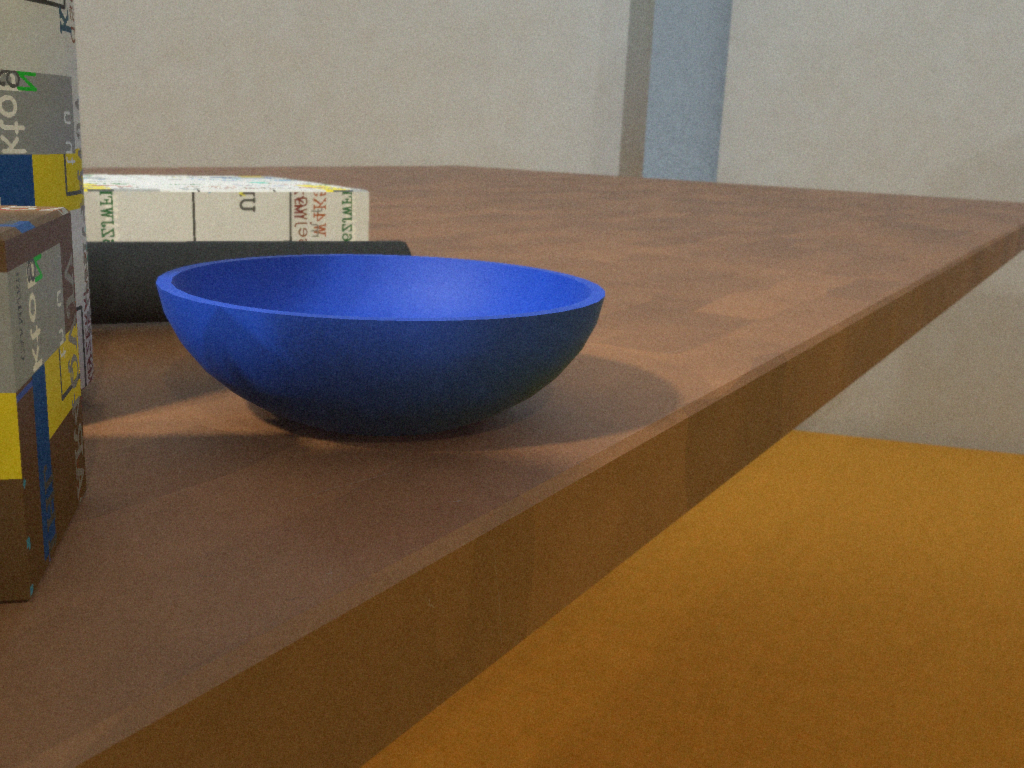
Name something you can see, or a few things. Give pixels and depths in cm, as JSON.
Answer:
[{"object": "bowl", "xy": [380, 353], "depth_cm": 18.4}]

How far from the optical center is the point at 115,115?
2.97m

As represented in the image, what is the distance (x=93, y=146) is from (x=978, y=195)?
2428mm

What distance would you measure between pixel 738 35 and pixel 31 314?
2.60 m

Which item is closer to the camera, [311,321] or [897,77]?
[311,321]

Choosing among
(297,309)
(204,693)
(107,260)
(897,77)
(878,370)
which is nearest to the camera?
(204,693)

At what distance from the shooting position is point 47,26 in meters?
0.20

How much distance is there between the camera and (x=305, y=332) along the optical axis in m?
0.18

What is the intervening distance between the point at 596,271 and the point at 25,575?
0.38m

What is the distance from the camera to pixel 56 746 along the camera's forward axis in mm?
104

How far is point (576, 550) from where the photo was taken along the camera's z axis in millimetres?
203

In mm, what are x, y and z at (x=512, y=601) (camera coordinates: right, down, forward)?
(0, 39, 183)

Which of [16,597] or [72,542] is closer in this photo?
[16,597]

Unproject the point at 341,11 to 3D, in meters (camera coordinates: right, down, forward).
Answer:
(-0.456, -0.997, 2.741)

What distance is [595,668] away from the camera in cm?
143.6

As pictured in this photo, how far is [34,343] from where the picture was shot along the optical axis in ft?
0.45

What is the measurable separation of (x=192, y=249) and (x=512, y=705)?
1124 mm

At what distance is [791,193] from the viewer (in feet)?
4.57
